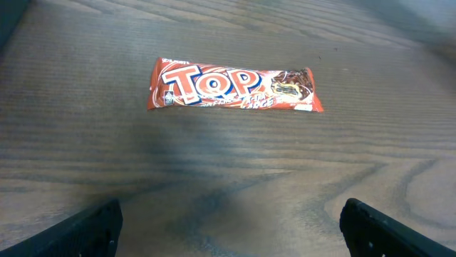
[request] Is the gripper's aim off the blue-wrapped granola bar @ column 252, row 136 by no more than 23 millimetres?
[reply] Can't see any blue-wrapped granola bar.
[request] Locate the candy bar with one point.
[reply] column 231, row 90
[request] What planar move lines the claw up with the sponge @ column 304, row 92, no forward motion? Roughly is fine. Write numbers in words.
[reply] No sponge visible.
